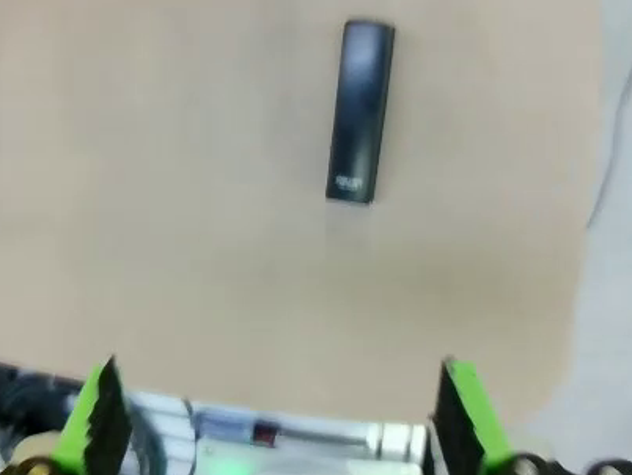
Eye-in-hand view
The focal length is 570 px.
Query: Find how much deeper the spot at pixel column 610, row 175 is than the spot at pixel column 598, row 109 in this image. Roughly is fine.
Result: Approx. 87 cm
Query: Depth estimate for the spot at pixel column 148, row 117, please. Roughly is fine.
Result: Approx. 40 cm
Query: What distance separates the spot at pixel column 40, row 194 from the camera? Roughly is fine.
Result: Approx. 42 cm
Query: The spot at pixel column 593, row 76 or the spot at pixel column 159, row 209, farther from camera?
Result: The spot at pixel column 159, row 209
